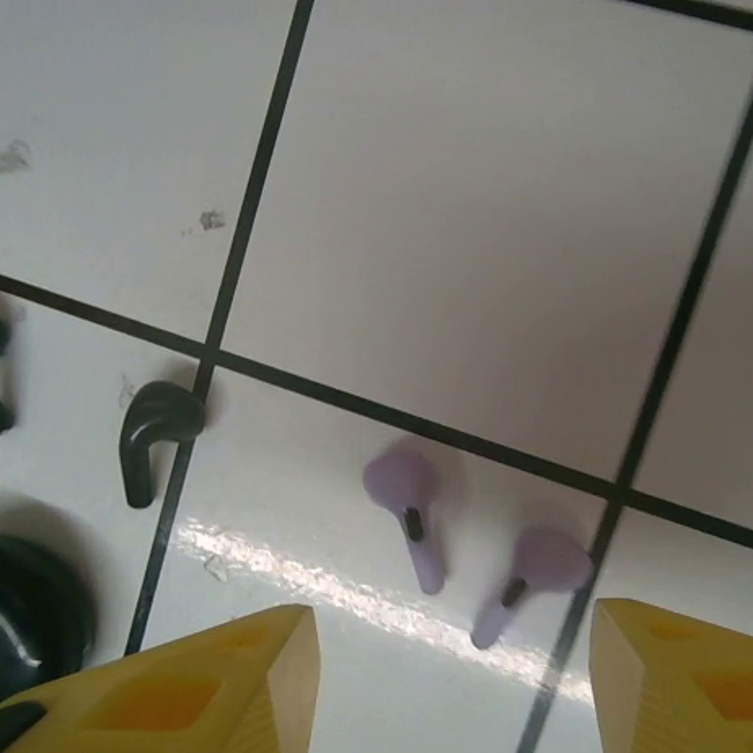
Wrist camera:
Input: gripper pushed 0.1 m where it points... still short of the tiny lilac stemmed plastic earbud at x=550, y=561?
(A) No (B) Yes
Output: A
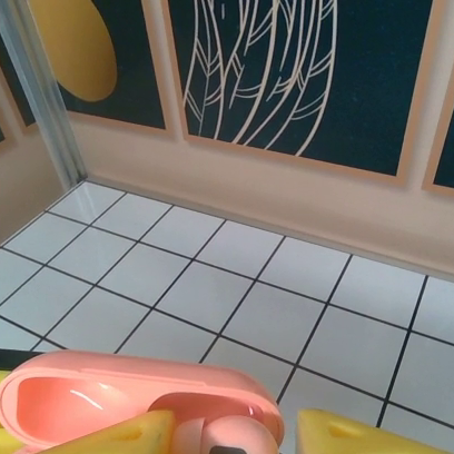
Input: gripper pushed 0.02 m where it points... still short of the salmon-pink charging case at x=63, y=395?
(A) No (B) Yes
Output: A
